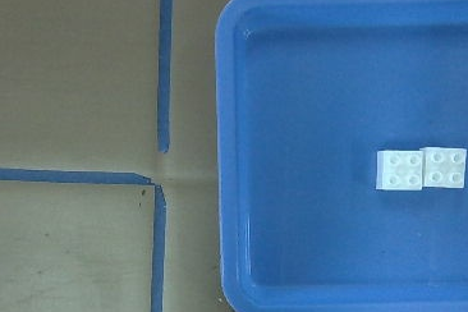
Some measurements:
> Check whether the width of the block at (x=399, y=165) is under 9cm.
Yes
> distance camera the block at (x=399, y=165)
47.9cm
